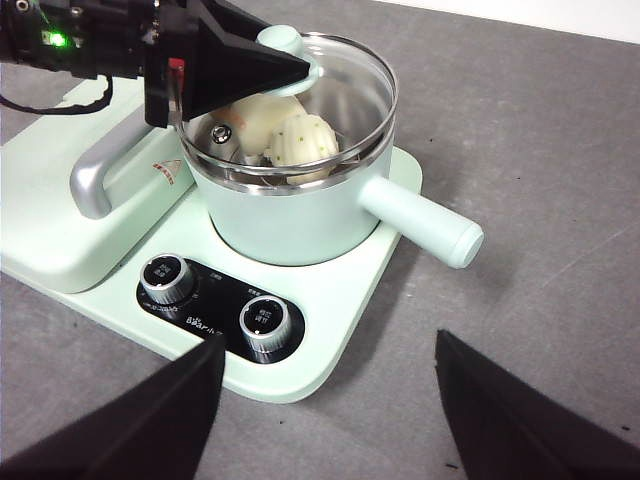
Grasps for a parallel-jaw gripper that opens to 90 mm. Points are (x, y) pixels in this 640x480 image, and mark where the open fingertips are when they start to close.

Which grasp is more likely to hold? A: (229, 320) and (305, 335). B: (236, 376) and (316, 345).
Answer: A

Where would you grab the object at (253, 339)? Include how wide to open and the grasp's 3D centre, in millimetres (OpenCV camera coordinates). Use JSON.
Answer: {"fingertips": [[228, 341], [305, 315]], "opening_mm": 55, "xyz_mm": [-41, 62, 310]}

